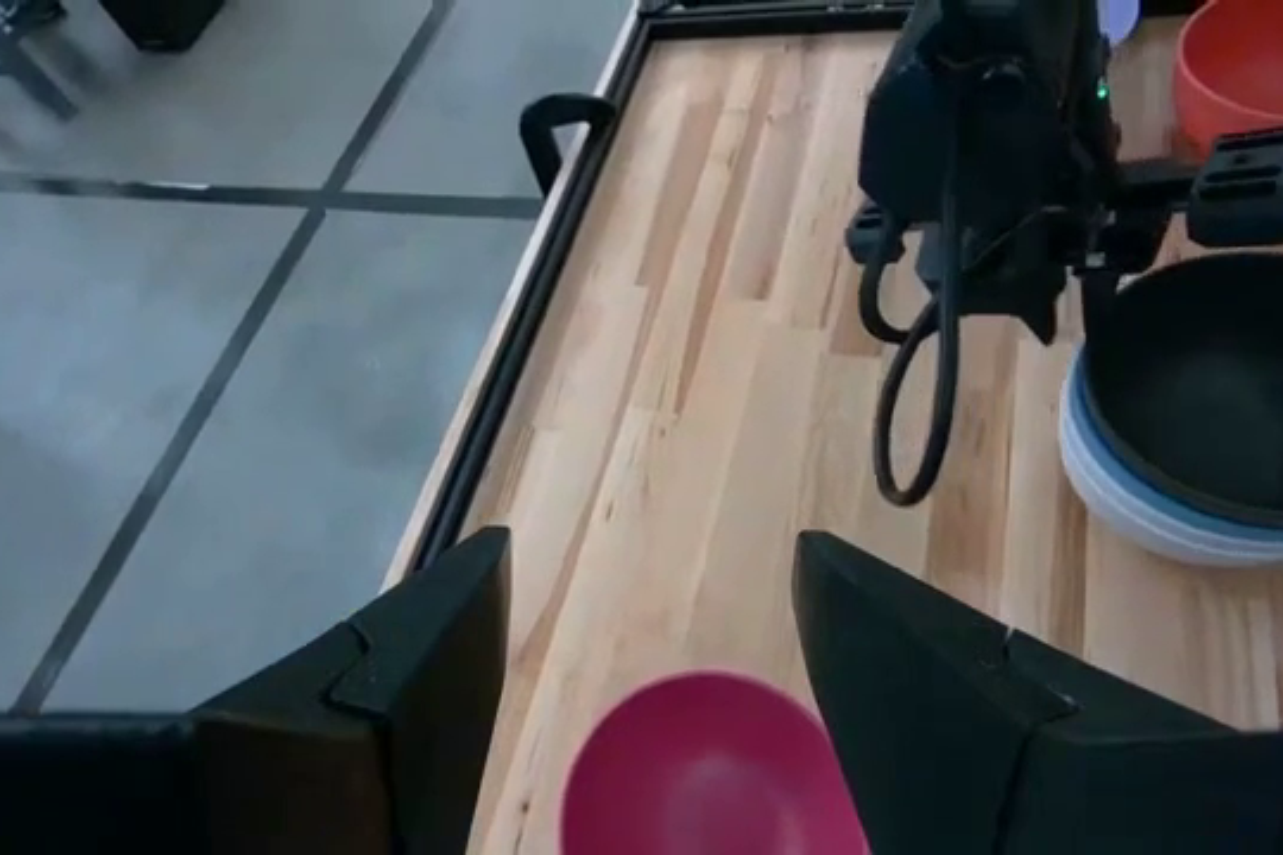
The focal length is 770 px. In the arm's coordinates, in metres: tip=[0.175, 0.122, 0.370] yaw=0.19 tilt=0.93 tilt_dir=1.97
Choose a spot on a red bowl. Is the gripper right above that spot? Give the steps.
Red bowl: pixel (704, 773)
Spot straight below the gripper: (800, 818)
Offset right in the image ≈ -0.048 m
Offset up in the image ≈ 0.024 m
Image right, in the arm's axes = (cos(yaw), sin(yaw)) = (cos(0.19), sin(0.19)) = (0.982, 0.189)
Image up, in the arm's axes = (-sin(yaw), cos(yaw)) = (-0.189, 0.982)
Move = offset right × image right + offset up × image up = -0.048 × (0.982, 0.189) + 0.024 × (-0.189, 0.982) = (-0.052, 0.014) m
New position = tip + move = (0.175, 0.122) + (-0.052, 0.014) = (0.123, 0.136) m
Distance to move = √((-0.052)² + 0.014²) = 0.054 m
Lined up (within 0.02 m)? 0.054 ≥ 0.02, so no
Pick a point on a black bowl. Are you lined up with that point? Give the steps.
Black bowl: pixel (1217, 390)
Spot straight below the gripper: (800, 818)
Offset right in the image ≈ 0.248 m
Offset up in the image ≈ 0.195 m
Image right, in the arm's axes = (cos(yaw), sin(yaw)) = (cos(0.19), sin(0.19)) = (0.982, 0.189)
Image up, in the arm's axes = (-sin(yaw), cos(yaw)) = (-0.189, 0.982)
Move = offset right × image right + offset up × image up = 0.248 × (0.982, 0.189) + 0.195 × (-0.189, 0.982) = (0.207, 0.238) m
New position = tip + move = (0.175, 0.122) + (0.207, 0.238) = (0.382, 0.360) m
Distance to move = √(0.207² + 0.238²) = 0.315 m
Lined up (within 0.02 m)? 0.315 ≥ 0.02, so no
